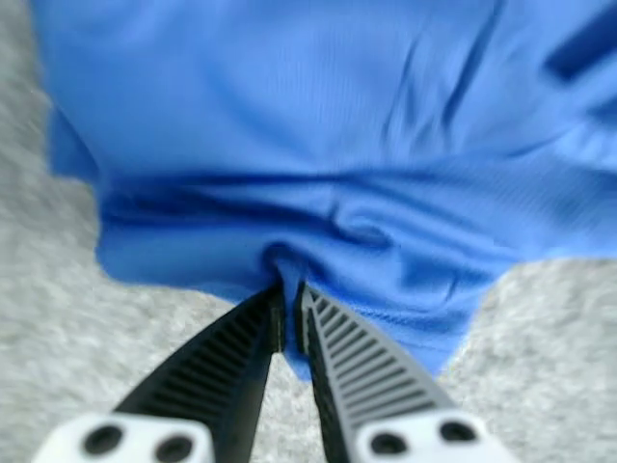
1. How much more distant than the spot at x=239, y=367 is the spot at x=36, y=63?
Approximately 2.5 centimeters.
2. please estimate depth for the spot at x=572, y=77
Approximately 11.5 centimeters.
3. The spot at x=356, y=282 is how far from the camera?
Approximately 13.1 centimeters.
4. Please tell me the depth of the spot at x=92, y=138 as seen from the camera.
Approximately 12.5 centimeters.
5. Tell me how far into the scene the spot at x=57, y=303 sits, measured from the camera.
Approximately 14.7 centimeters.
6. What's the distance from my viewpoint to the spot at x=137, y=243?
Approximately 12.9 centimeters.
